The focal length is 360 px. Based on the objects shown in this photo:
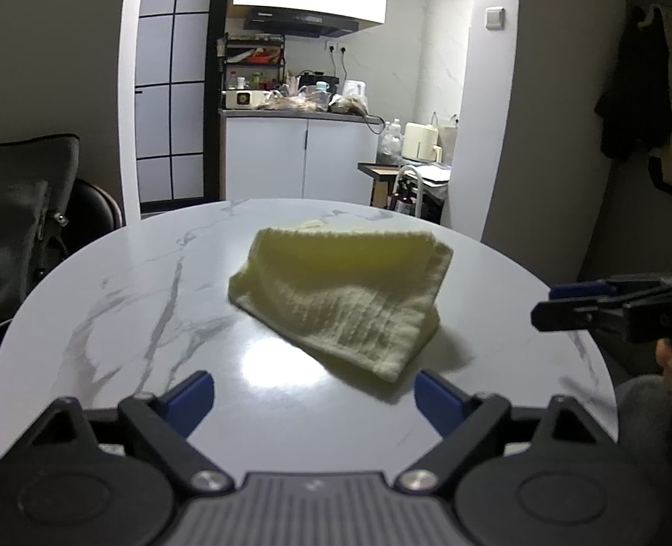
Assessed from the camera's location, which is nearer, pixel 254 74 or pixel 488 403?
pixel 488 403

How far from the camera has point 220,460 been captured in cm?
15.1

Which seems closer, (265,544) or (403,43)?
(265,544)

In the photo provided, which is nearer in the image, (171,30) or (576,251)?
(576,251)

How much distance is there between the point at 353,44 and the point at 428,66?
2.007ft

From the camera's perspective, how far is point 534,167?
1139mm

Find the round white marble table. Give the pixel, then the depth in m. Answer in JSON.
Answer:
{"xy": [135, 317], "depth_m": 0.243}

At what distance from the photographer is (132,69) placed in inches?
28.79

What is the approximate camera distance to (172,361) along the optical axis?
0.208 m

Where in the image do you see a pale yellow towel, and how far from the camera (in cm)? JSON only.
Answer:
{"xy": [342, 298], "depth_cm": 24.8}

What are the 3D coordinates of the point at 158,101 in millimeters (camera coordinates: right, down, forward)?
(-1186, -1187, 2000)

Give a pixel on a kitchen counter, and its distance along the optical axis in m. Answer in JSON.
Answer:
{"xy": [298, 163], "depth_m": 2.062}

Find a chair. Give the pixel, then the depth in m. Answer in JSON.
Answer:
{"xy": [92, 212], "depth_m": 0.597}

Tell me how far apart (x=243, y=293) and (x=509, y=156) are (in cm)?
113.1

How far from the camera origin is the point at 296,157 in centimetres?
204.3

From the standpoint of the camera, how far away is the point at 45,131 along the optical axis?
561 millimetres

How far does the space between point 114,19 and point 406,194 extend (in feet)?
3.972

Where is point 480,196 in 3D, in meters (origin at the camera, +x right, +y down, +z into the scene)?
(0.523, -0.277, 1.190)

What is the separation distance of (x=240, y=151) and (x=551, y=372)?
1.971 m

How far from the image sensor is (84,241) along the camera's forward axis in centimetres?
57.8

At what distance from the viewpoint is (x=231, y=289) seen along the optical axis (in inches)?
11.15
